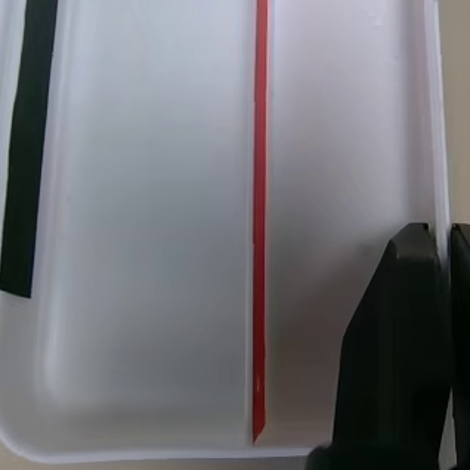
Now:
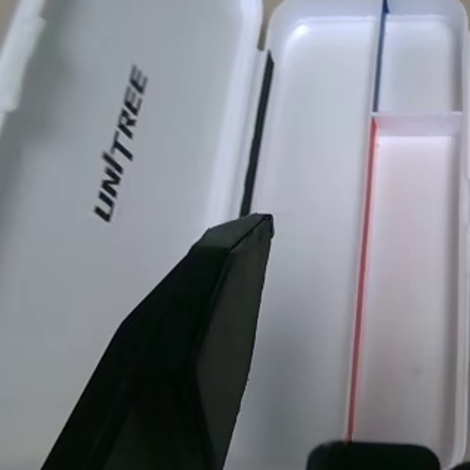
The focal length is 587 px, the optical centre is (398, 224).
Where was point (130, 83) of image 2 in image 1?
out of view
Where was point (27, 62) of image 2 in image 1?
out of view
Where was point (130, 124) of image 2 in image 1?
out of view
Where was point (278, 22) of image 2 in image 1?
out of view
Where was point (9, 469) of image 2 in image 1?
out of view
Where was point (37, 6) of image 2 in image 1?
out of view
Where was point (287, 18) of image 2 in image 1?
out of view
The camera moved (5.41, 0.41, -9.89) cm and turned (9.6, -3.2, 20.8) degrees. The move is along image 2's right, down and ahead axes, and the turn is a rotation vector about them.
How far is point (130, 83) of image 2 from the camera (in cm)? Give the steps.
Match in image 1: out of view, so can't triangulate
Estimated depth ~ 19.1 cm
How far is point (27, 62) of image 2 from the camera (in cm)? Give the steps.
Match in image 1: out of view, so can't triangulate
Estimated depth ~ 15.2 cm
